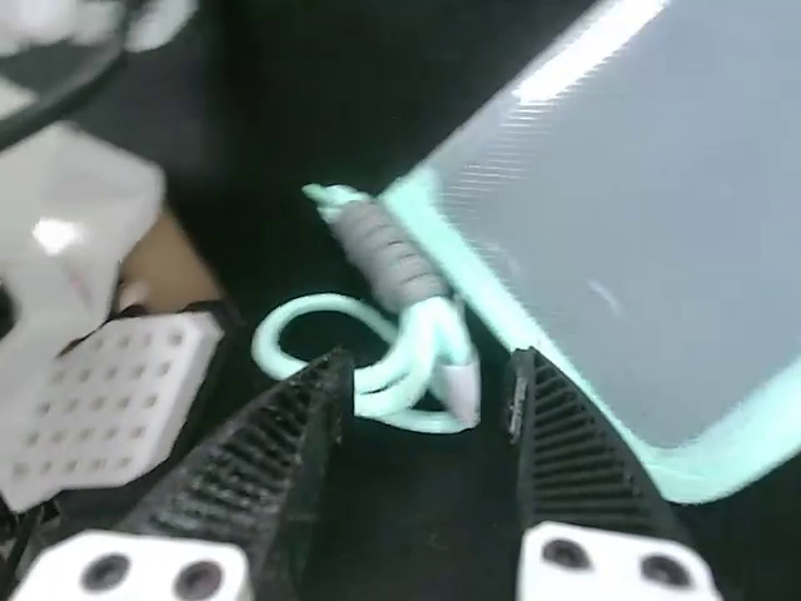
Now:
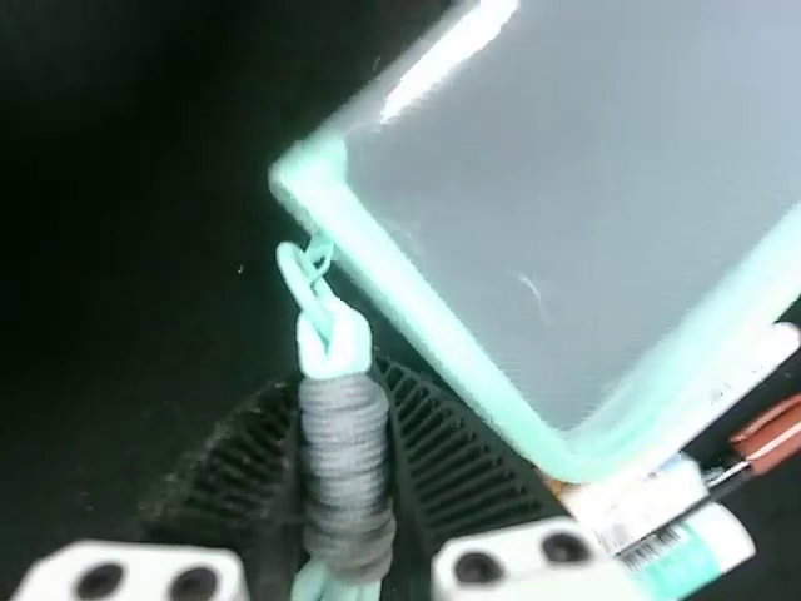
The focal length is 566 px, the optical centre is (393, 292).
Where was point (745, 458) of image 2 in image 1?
out of view
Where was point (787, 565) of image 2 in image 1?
out of view
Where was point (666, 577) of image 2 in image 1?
out of view
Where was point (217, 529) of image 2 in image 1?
on the gripper
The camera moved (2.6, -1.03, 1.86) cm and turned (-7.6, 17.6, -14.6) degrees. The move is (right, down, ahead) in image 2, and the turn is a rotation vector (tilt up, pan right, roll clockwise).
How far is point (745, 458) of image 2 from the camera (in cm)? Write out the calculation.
In image 1: out of view, so can't triangulate
Depth ≈ 18.7 cm
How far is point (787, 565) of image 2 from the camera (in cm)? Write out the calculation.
In image 1: out of view, so can't triangulate
Depth ≈ 20.9 cm
